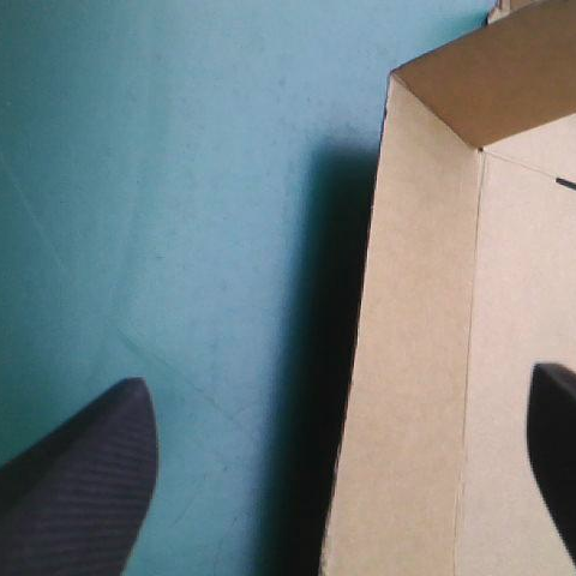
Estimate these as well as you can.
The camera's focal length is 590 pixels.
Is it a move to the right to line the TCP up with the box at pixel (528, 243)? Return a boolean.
true
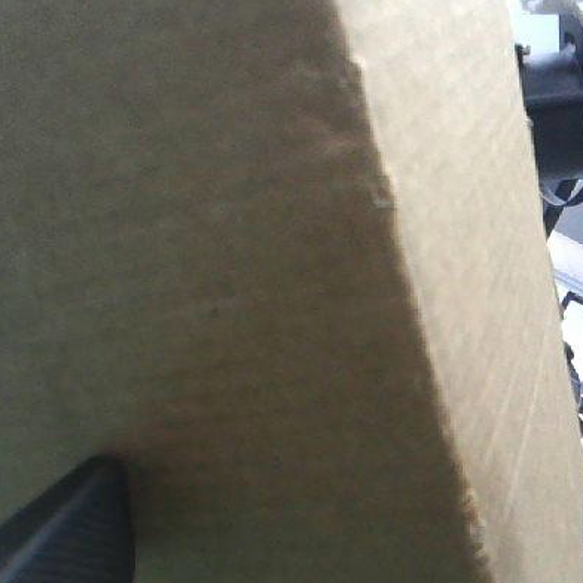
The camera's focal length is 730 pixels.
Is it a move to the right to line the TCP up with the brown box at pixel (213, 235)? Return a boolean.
false
